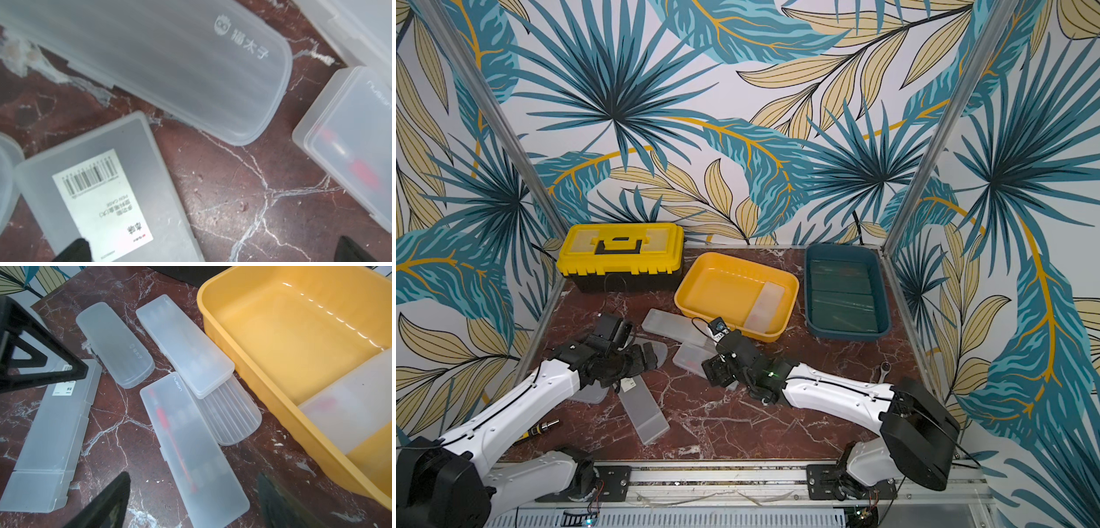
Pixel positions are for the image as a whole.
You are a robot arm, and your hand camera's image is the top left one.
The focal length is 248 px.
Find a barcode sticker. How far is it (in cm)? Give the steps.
Location: (126, 213)
Opposite edges: (82, 162), (127, 252)
Size in pixels = sqrt((127 - 82)^2 + (252 - 162)^2) = 101 px
Actual size ≈ 5.8 cm
Depth = focal length * actual size / size in pixels = 248 * 5.8 / 101 = 14.2 cm
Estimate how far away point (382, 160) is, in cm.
18.2
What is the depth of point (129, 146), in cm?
14.1
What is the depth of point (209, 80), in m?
0.153
